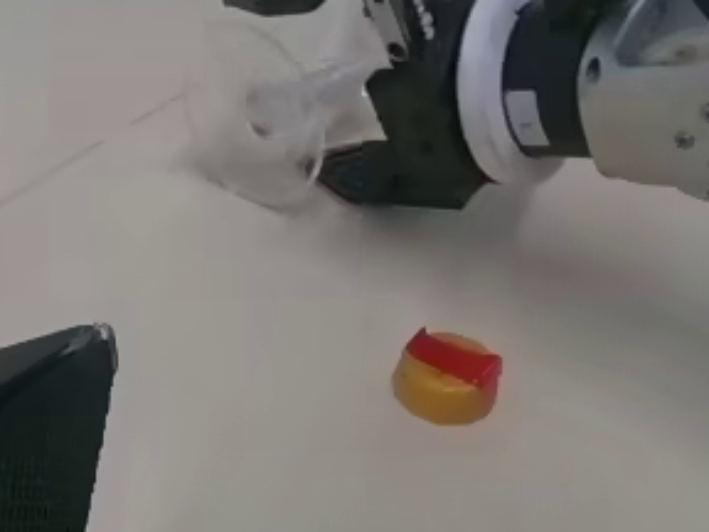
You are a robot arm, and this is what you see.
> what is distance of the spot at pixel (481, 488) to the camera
0.274 meters
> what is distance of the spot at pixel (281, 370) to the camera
0.308 meters
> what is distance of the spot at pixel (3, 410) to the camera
0.074 meters
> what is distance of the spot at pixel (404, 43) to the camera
0.331 meters
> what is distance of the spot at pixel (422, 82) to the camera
0.332 meters
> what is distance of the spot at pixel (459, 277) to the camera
0.358 meters
